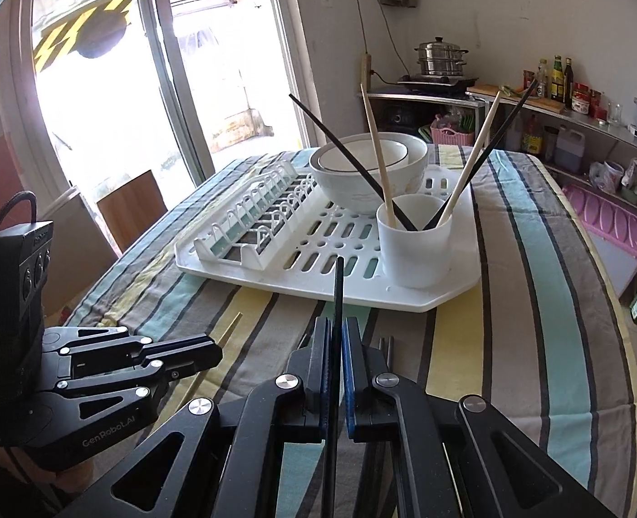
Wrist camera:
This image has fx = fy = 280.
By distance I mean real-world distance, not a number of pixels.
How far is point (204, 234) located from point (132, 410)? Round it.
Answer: 13 inches
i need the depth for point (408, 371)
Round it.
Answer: 8 inches
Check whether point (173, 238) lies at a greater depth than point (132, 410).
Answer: Yes
